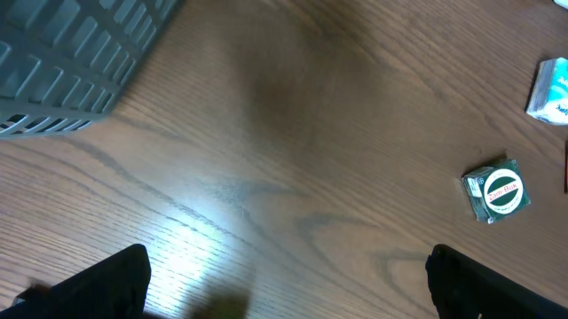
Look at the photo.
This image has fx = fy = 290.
**teleop check: sideways distance from claw to the green packet at (493, 184) (centimeters)? No need to be exact. Tell me briefly.**
26 centimetres to the right, approximately.

**How much farther forward along the approach axis is the green packet at (493, 184) than the fingertips (centimeters)? No need to be exact. Tell me briefly.**
Around 23 centimetres forward.

